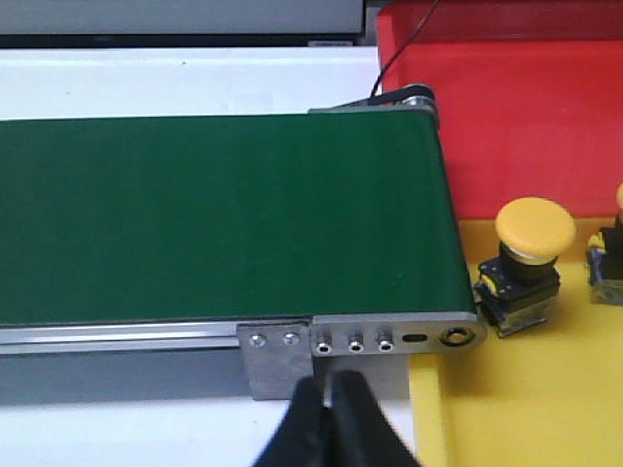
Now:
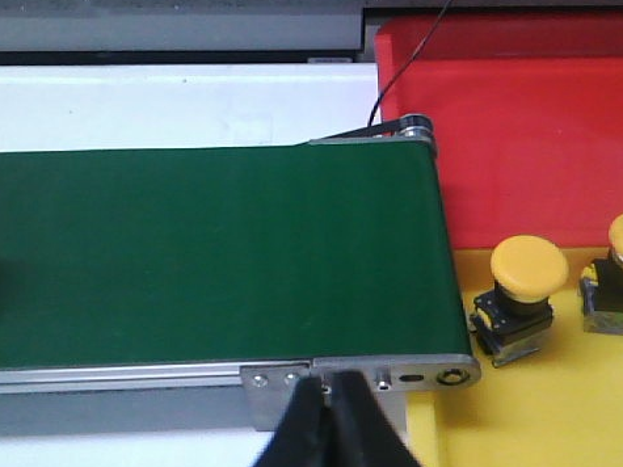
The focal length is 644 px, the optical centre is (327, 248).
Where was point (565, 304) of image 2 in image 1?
[572, 277]
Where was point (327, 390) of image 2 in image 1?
on the gripper
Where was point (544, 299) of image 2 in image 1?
[551, 263]
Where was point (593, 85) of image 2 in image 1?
[596, 67]
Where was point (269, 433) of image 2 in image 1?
[267, 403]
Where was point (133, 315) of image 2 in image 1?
[126, 275]
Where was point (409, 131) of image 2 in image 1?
[412, 101]
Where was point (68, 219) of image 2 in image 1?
[62, 183]
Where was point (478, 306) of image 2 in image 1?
[482, 272]
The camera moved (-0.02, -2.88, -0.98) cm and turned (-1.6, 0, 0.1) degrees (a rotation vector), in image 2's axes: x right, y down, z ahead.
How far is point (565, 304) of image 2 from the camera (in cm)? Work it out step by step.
Same point in image 1: (572, 277)
Lens distortion: small
Corrected for the turn = (572, 277) rotated by (1.6, 0, -0.1) degrees = (572, 259)
Disparity in y = 259 - 304 = -45 px
Pixels from centre = 259 - 248 = 11 px
Depth = (focal length * move down - pixels from centre * move ahead) / disparity = (644 * (-2.88) - 11 * (-0.98)) / (-45) = (-1854.72 - (-10.78)) / (-45) = -1843.94 / (-45) = 41.0 cm
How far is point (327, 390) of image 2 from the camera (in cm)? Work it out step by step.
Same point in image 1: it moves with the camera, so can't triangulate
Estimated depth ~ 10.6 cm
